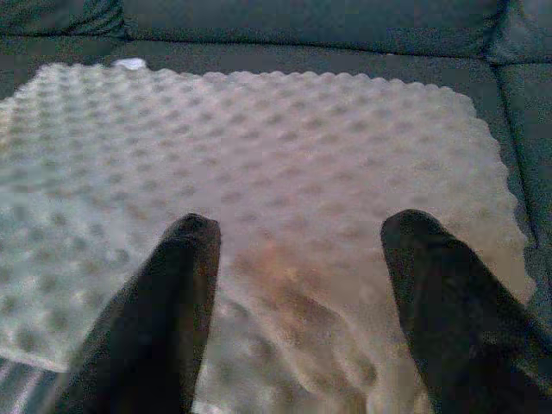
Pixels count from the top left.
Measured from the camera, the closer of the surface at column 324, row 328 and the surface at column 250, row 81 is the surface at column 324, row 328.
As far as I can tell, the surface at column 112, row 202 is 6.7 inches from the camera.
The surface at column 434, row 268 sits 2.9 inches from the camera.
The surface at column 492, row 226 is at a depth of 5.9 inches.
As far as I can tell, the surface at column 462, row 261 is 2.7 inches from the camera.
The real-world distance between the surface at column 324, row 328 and the surface at column 112, row 202 is approximately 4.6 inches.
